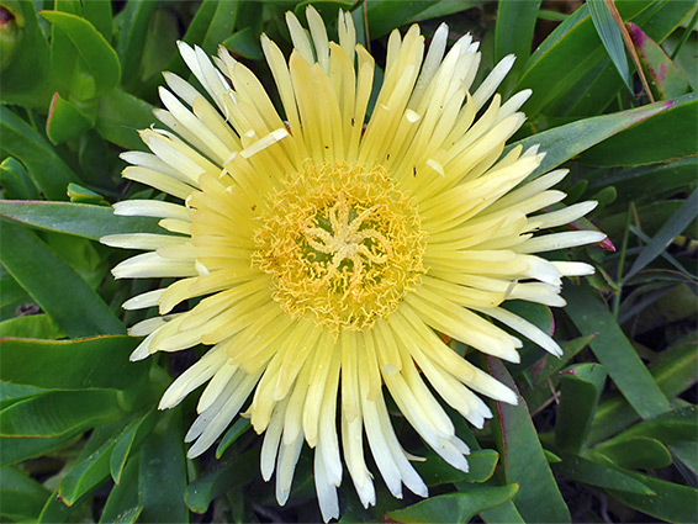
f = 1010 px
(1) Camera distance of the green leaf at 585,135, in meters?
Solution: Roughly 0.174 m.
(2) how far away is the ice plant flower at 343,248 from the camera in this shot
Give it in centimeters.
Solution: Roughly 19.2 cm.
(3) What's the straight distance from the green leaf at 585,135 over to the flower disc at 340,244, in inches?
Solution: Roughly 2.0 in.
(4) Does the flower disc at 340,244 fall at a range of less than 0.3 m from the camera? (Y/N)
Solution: Y.
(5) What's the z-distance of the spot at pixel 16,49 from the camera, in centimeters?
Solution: Roughly 19.3 cm.
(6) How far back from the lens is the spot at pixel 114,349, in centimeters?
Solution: Roughly 18.0 cm.
